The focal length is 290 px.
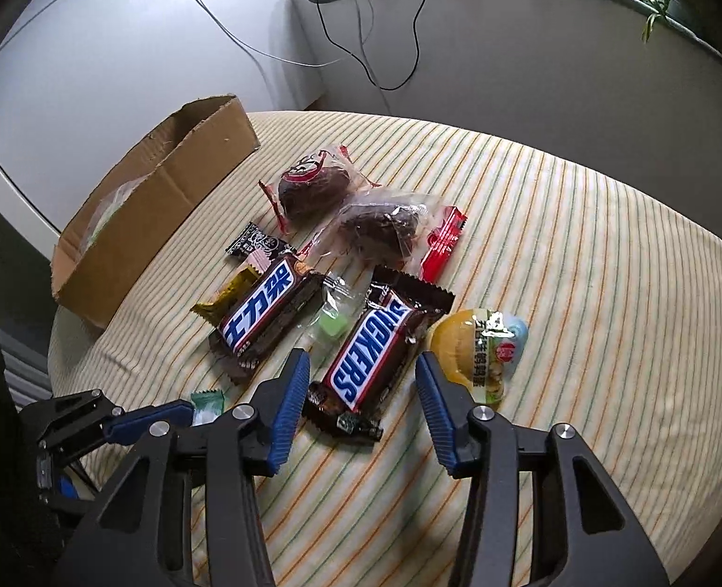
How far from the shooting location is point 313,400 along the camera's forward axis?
0.408 feet

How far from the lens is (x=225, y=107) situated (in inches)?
8.07

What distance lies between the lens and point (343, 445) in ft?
0.39

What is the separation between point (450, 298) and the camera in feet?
0.41

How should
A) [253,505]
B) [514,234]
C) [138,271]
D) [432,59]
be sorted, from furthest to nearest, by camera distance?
[432,59]
[138,271]
[514,234]
[253,505]

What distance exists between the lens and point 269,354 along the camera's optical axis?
0.492ft

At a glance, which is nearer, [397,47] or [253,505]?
[253,505]

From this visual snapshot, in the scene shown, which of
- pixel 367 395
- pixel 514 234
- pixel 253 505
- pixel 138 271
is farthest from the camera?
pixel 138 271

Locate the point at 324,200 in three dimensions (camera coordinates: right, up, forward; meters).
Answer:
(-0.024, 0.060, 0.179)

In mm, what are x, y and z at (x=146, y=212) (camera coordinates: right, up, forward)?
(-183, 67, 189)

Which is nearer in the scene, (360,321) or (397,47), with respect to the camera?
(360,321)

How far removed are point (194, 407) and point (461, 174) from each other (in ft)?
0.75

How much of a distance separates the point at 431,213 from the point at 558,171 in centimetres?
12.4

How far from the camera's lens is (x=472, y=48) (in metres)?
0.34

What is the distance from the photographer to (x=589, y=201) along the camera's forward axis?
0.15 meters

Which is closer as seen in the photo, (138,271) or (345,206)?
(345,206)

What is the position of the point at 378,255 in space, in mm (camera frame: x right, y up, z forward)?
(9, 20, 147)

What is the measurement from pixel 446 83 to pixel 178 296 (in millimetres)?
569

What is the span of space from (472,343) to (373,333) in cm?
4.2

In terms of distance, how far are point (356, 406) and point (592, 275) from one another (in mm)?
147

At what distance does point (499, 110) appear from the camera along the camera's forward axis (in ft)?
1.41

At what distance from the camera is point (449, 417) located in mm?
79

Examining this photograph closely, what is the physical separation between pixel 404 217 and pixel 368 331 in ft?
0.19
